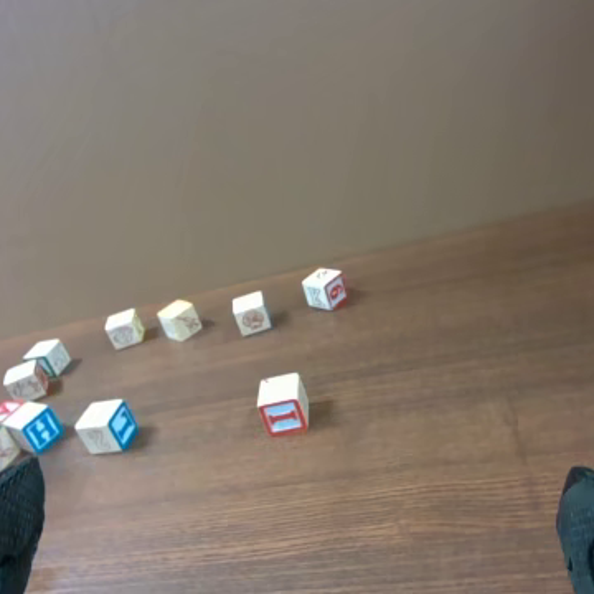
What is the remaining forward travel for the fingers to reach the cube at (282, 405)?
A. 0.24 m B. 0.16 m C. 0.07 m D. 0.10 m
A
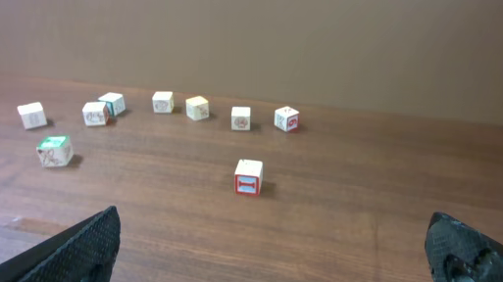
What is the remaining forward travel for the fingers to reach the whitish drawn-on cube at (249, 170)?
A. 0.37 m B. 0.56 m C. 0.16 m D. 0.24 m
D
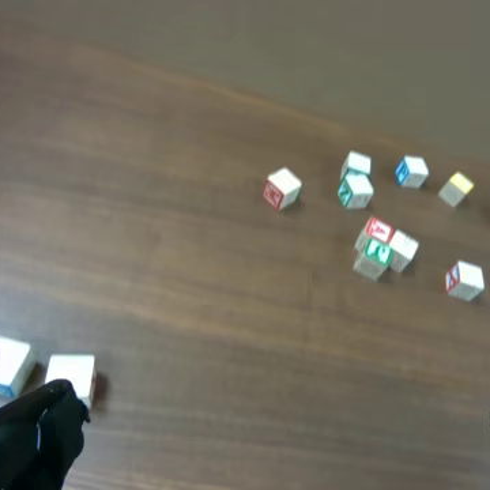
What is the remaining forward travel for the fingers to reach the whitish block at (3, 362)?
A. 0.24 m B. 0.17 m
B
